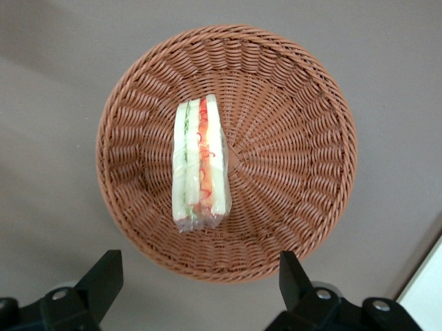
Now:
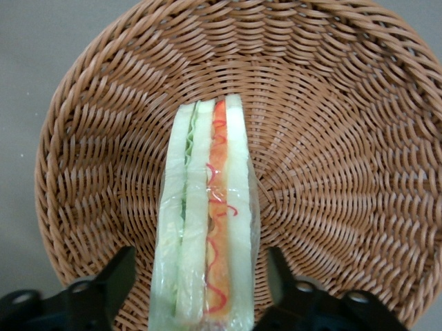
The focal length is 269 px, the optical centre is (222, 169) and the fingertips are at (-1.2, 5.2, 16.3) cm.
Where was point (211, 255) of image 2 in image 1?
[202, 175]
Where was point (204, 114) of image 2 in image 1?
[194, 107]
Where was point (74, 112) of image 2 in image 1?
[117, 111]
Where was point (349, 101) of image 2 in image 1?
[284, 93]
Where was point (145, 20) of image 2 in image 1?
[156, 56]
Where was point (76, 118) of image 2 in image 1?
[118, 115]
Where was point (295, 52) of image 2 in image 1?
[246, 66]
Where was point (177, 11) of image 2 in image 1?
[174, 50]
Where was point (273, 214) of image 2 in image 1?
[244, 168]
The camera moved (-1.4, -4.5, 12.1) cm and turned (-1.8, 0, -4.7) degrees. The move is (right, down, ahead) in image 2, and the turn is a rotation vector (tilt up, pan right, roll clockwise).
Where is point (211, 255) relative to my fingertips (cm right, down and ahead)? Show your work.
Match in image 1: (202, 175)
Lens distortion: small
Without the rotation = (202, 175) rotated by (1.8, 0, 4.7) degrees = (202, 165)
Disparity in y = 165 - 255 = -90 px
Pixels from centre = 165 - 169 = -4 px
Depth = (focal length * move down - pixels from centre * move ahead) / disparity = (269 * (-4.5) - (-4) * 12.1) / (-90) = (-1210.5 - (-48.4)) / (-90) = -1162.1 / (-90) = 12.9 cm
Right of the camera = (x - centre x) * depth / focal length = (211 - 222) * 12.9 / 269 = -0.5 cm
Down from the camera = (y - centre y) * depth / focal length = (255 - 169) * 12.9 / 269 = 4.1 cm
Offset = (right, down, depth) - fingertips = (-0.5, 4.1, 12.9) - (-1.2, 5.2, 16.3) = (0.7, -1.1, -3.4) cm
Between the fingers? maybe
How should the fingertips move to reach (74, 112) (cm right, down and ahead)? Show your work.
Match in image 1: (117, 111)
Lens distortion: small
Without the rotation = (117, 111) rotated by (1.8, 0, 4.7) degrees = (122, 94)
Disparity in x = 122 - 74 = 48 px
Pixels from centre = 122 - 222 = -100 px
Depth = (focal length * move right - pixels from centre * move ahead) / disparity = (269 * (-1.4) - (-100) * 12.1) / 48 = (-376.6 - (-1210)) / 48 = 833.4 / 48 = 17.4 cm
Right of the camera = (x - centre x) * depth / focal length = (74 - 222) * 17.4 / 269 = -9.6 cm
Down from the camera = (y - centre y) * depth / focal length = (112 - 169) * 17.4 / 269 = -3.7 cm
Offset = (right, down, depth) - fingertips = (-9.6, -3.7, 17.4) - (-1.2, 5.2, 16.3) = (-8.4, -8.9, 1.1) cm
Between the fingers? no
